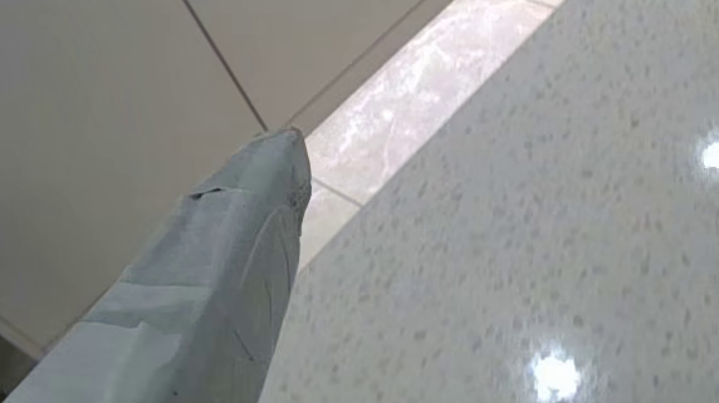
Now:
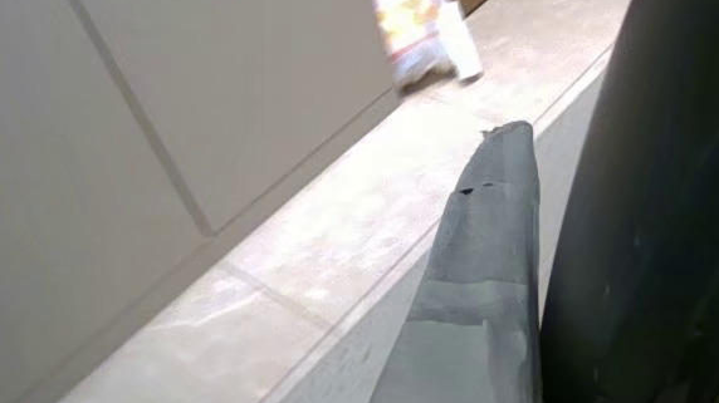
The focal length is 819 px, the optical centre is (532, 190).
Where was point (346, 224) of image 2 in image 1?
[405, 120]
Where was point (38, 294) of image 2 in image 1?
[108, 195]
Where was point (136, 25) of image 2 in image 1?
out of view
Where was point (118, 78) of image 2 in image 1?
out of view
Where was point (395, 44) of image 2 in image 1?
out of view
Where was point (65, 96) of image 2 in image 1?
out of view
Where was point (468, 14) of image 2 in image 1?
out of view
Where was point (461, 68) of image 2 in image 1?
out of view
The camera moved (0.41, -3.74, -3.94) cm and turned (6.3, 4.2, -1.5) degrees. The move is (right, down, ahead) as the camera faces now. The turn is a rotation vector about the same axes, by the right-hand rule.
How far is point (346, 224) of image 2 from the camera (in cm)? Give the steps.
Match in image 1: (405, 120)
Lens distortion: small
With the camera's turn undone = (405, 120) rotated by (-6.3, -4.2, 1.5) degrees = (344, 206)
Shift in y = 206 − 224 = -18 px
Pixels from centre = 206 − 190 = 16 px
Depth = (focal length × move down − pixels from centre × move ahead) ÷ shift = (819 × (-3.74) − 16 × (-3.94)) ÷ (-18) = (-3063.06 − (-63.04)) ÷ (-18) = -3000.02 ÷ (-18) = 166.7 cm
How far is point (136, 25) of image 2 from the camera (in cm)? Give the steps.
Match in image 1: out of view, so can't triangulate
Depth ≈ 132.4 cm
